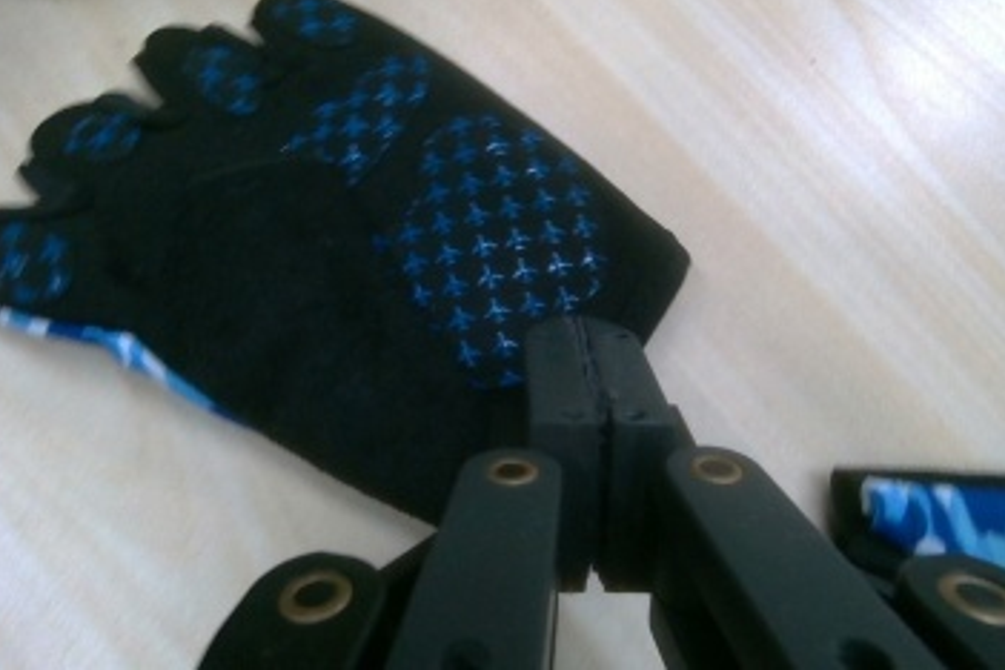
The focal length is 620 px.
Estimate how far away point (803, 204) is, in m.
0.14
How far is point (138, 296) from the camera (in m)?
0.10
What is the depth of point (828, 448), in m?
0.12
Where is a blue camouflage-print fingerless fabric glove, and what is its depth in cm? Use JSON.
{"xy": [310, 233], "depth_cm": 9.9}
